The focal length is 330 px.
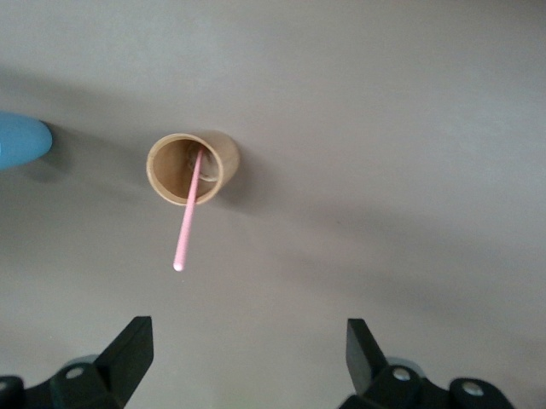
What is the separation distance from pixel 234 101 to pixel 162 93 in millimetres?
101

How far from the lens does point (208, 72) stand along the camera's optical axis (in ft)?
1.475

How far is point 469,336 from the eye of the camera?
53.0 centimetres

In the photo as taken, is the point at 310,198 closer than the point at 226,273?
Yes

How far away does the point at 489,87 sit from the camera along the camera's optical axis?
0.437 m

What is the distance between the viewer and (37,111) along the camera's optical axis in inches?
18.66

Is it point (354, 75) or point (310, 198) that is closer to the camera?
point (354, 75)

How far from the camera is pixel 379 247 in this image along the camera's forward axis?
1.642ft

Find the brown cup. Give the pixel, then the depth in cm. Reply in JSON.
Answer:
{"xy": [184, 167], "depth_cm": 45.4}

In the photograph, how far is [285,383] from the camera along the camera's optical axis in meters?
0.570

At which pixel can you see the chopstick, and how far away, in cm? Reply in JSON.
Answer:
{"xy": [188, 211], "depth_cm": 34.6}

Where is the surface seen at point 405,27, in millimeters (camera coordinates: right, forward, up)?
(169, 425, 232)

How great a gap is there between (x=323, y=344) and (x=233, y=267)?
0.658 ft

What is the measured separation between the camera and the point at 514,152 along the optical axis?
1.498 ft

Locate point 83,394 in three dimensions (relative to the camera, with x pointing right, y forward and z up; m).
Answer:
(-0.057, 0.097, -0.056)

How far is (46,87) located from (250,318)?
460mm

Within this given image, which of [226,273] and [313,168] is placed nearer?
[313,168]

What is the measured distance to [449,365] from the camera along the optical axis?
1.788 feet

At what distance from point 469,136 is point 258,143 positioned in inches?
11.54
